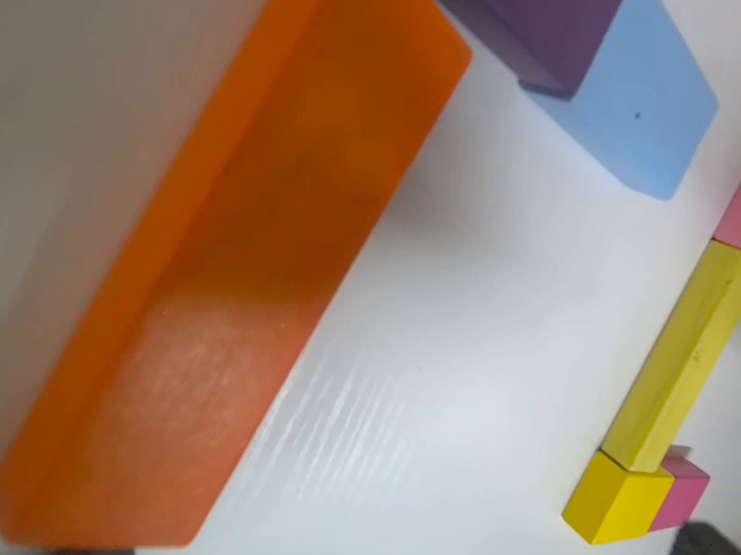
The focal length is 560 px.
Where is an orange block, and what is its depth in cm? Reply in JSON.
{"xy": [344, 74], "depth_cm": 7.9}
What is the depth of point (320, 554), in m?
0.135
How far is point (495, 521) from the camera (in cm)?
18.6
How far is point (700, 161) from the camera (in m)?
0.185
